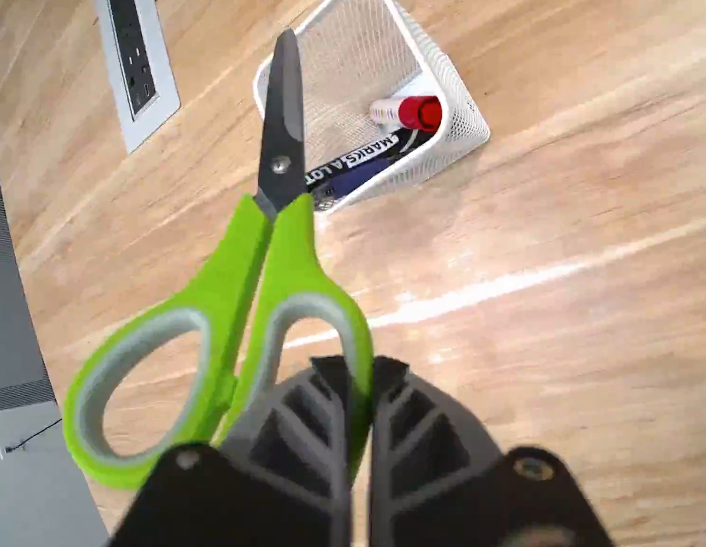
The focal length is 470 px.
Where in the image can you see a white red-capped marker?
(412,112)

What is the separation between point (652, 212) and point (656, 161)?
1.13 inches

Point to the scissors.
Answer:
[261,278]

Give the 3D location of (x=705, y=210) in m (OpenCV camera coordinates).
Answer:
(0.195, -0.033, 0.232)

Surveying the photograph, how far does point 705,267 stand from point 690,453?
115mm

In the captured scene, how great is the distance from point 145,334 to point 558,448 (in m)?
0.284

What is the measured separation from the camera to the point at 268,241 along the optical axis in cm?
13.6

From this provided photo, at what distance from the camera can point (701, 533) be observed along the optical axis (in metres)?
0.255

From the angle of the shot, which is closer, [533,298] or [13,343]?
[533,298]

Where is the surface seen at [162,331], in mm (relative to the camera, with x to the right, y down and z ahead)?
(-51, 16, 122)

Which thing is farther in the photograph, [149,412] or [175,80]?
[149,412]

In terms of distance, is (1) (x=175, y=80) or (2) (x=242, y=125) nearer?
(2) (x=242, y=125)

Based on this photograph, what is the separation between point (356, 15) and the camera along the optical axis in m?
0.235

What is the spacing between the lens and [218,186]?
45.4 cm

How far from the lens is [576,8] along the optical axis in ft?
0.824

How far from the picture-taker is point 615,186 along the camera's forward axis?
257 mm

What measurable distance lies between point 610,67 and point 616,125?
34 millimetres

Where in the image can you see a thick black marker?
[358,166]

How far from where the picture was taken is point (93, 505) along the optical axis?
2265 millimetres

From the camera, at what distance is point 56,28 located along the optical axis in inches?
24.80
